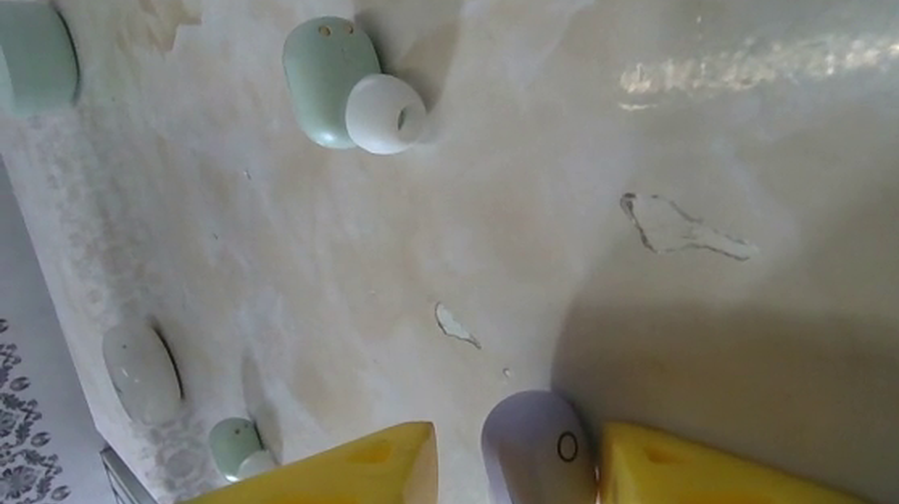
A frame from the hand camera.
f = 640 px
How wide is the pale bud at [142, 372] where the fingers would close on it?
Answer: approx. 0.030 m
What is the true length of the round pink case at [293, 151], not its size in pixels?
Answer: I can't see the round pink case here.
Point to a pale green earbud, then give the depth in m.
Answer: [331, 79], 0.098 m
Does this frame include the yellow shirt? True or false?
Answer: false
